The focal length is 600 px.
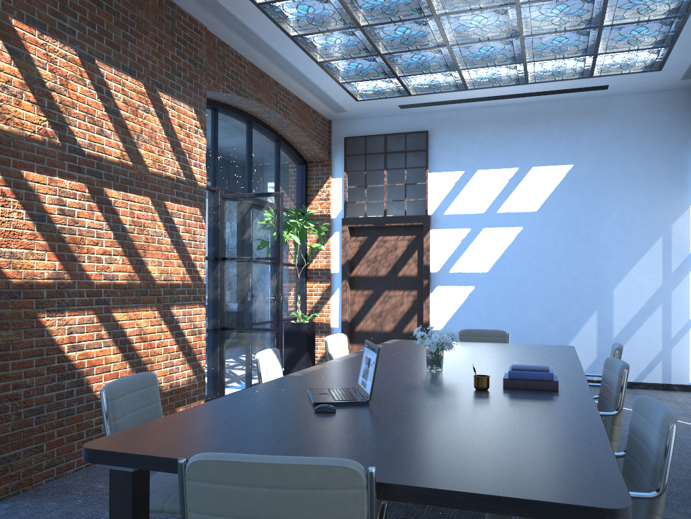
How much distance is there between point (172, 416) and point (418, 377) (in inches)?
65.6

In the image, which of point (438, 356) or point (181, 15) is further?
point (181, 15)

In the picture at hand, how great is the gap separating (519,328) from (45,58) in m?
6.75

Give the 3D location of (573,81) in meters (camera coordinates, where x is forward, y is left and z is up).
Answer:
(7.65, -2.91, 2.58)

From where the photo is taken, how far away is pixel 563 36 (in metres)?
6.32

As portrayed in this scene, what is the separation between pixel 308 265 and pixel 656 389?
5289 millimetres

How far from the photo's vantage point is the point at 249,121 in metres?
7.88

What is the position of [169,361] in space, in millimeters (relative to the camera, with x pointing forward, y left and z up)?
(5492, 1621, -713)

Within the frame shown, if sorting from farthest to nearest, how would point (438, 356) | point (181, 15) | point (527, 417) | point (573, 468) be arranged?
point (181, 15) → point (438, 356) → point (527, 417) → point (573, 468)

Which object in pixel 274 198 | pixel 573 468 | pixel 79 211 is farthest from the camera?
pixel 274 198

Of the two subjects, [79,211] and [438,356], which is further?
[79,211]

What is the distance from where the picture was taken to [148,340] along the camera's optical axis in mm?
5205

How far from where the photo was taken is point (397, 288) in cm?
922

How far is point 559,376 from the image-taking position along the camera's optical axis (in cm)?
383

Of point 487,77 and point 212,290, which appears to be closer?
point 212,290

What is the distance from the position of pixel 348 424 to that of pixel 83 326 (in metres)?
2.83

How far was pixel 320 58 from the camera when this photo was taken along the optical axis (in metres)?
6.95

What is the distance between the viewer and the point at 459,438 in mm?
2251

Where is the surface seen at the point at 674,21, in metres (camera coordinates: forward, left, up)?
(5.95, -3.27, 2.60)

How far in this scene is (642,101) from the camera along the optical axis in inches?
318

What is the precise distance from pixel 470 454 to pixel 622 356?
6.96 metres

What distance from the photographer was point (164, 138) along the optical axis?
541 cm

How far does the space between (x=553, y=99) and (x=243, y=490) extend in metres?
8.10
